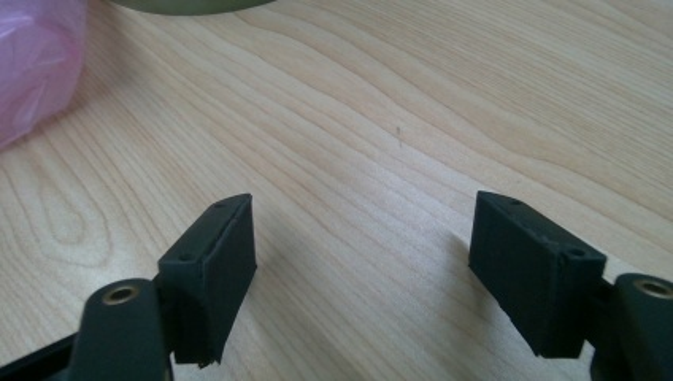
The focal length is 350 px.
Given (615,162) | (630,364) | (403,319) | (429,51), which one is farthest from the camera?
(429,51)

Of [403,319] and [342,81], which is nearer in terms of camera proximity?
[403,319]

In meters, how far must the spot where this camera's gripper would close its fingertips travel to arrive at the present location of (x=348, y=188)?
0.01

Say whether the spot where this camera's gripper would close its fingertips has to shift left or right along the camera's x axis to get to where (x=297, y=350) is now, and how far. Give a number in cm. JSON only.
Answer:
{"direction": "left", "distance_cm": 1.9}

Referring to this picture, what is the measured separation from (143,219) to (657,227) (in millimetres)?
169

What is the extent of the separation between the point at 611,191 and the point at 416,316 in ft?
0.27

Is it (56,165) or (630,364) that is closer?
(630,364)

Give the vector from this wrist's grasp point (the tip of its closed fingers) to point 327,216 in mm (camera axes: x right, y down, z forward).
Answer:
(-11, 2, 3)

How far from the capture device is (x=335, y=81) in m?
0.15

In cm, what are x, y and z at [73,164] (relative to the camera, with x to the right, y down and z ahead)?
(-9.9, -1.0, 12.9)

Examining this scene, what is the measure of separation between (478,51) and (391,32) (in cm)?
4.0

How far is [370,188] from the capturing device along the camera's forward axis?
0.12 meters

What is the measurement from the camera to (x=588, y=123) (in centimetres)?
13.2

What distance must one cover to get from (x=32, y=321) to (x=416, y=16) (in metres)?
0.19

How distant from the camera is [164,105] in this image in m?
0.14

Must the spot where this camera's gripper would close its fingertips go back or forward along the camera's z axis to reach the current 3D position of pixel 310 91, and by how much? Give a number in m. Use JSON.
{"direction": "forward", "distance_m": 0.032}

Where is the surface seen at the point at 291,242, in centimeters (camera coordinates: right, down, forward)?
(-1.4, 1.7, 11.2)

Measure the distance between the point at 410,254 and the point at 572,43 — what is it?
0.419 feet

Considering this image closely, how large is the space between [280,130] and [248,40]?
5.8cm

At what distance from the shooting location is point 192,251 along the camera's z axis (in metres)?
0.07

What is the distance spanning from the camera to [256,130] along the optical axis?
0.14 meters

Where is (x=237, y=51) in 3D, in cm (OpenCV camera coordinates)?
(-4.5, -6.4, 15.8)

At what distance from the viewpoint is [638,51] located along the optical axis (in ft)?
0.49

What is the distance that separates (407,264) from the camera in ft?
0.35

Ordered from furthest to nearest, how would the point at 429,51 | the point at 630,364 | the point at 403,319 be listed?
the point at 429,51 > the point at 403,319 > the point at 630,364

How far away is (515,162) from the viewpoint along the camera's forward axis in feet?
0.41
